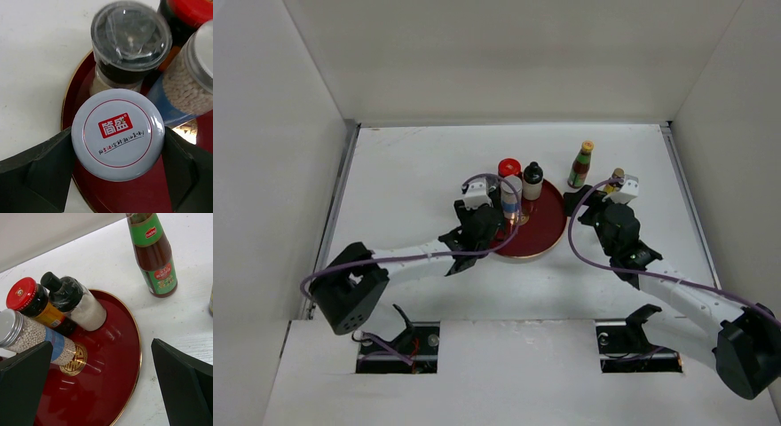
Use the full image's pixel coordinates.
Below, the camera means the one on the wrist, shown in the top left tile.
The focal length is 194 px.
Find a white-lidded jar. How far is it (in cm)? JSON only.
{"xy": [117, 131], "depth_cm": 12.7}
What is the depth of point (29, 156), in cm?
8.8
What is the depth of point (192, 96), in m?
0.15
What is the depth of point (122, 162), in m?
0.12
